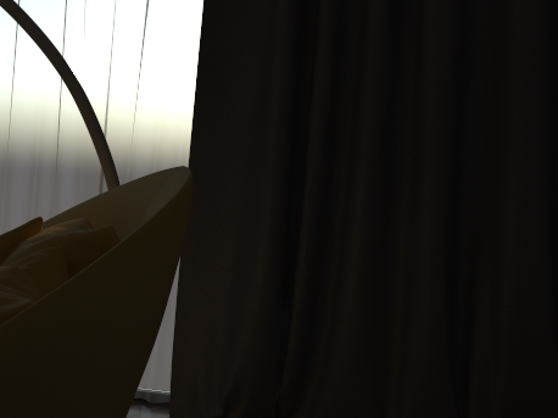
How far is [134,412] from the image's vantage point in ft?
14.9

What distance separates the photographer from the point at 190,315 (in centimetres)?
426

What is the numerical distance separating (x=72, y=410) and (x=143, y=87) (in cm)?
266

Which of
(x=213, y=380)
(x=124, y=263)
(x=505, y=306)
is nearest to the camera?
(x=124, y=263)

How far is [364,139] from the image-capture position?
407 cm

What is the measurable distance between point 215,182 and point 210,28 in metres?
0.61

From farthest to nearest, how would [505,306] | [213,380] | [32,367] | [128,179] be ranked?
1. [128,179]
2. [213,380]
3. [505,306]
4. [32,367]

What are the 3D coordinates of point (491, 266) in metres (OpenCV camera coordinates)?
(0.80, 0.22, 4.02)

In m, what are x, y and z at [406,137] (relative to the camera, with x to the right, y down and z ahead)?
(0.50, -0.28, 4.14)

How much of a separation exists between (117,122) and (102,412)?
8.61 ft

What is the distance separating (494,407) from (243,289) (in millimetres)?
1054

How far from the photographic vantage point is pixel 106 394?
2.28 meters

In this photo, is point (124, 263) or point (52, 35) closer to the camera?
point (124, 263)

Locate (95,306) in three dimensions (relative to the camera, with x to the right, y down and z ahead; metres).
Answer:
(-0.36, 0.19, 2.15)

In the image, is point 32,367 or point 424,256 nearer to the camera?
point 32,367

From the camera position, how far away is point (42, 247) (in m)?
2.59

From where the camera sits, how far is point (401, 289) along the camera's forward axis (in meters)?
4.15

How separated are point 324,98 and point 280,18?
0.35m

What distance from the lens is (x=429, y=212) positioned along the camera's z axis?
13.1ft

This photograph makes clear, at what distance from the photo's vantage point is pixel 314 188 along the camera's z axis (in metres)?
4.13

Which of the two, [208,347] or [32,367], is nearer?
[32,367]

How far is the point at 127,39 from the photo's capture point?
4.76 meters

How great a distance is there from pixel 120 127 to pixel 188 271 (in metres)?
0.87
